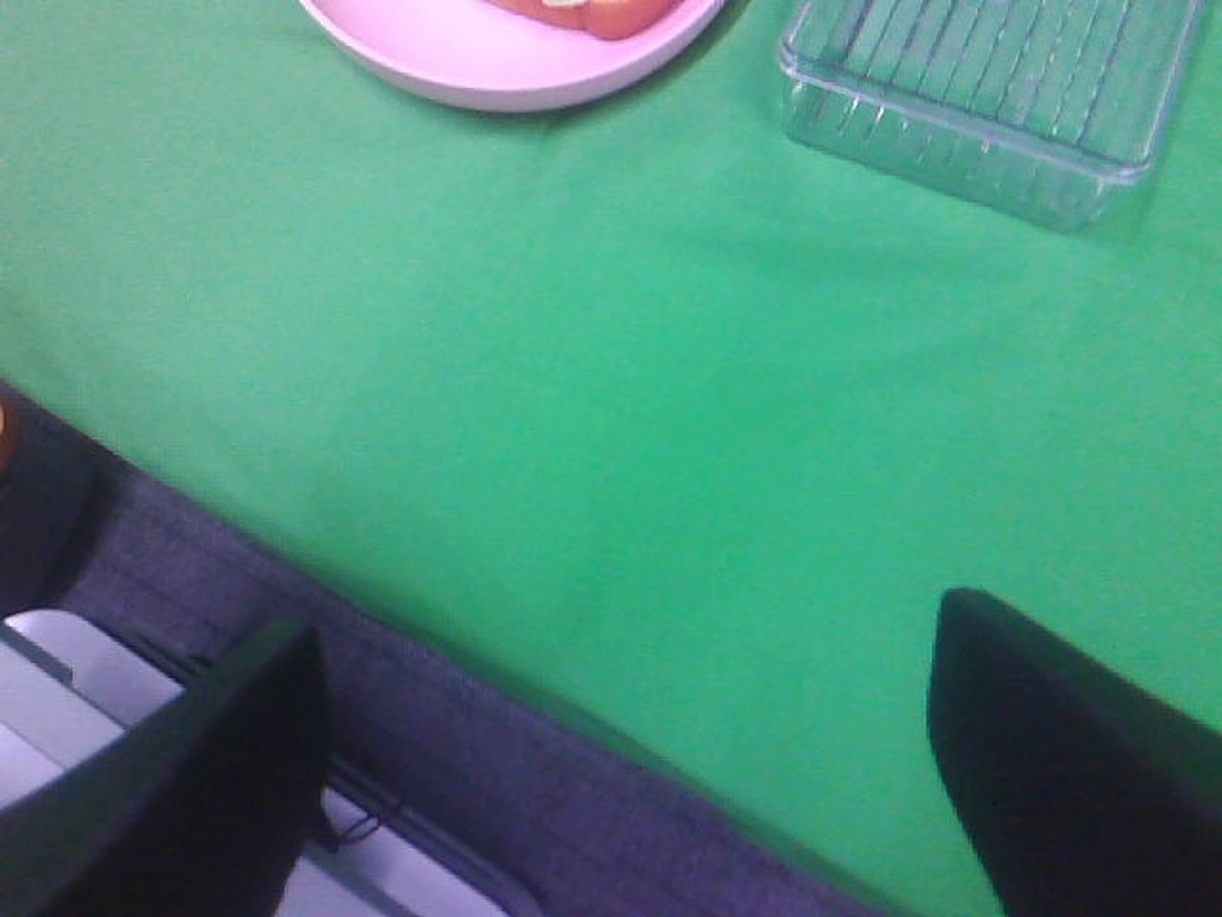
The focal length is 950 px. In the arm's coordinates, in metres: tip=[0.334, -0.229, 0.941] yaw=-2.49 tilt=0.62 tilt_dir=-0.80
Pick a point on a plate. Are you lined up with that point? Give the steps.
Plate: pixel (455, 52)
Going straight down, the gripper lands at: (648, 670)
Error right in the image ~ -0.079 m
Error up in the image ~ 0.253 m
Image right, in the arm's axes = (cos(yaw), sin(yaw)) = (cos(-2.49), sin(-2.49)) = (-0.795, -0.606)
Image up, in the arm's axes = (-sin(yaw), cos(yaw)) = (0.606, -0.795)
Move = error right * image right + error up * image up = -0.079 * (-0.795, -0.606) + 0.253 * (0.606, -0.795) = (0.216, -0.153) m
Target = tip + move = (0.334, -0.229) + (0.216, -0.153) = (0.550, -0.382) m
Length of the move = sqrt(0.216**2 + (-0.153)**2) = 0.265 m
Lined up (within 0.02 m)? 0.265 >= 0.02, so no
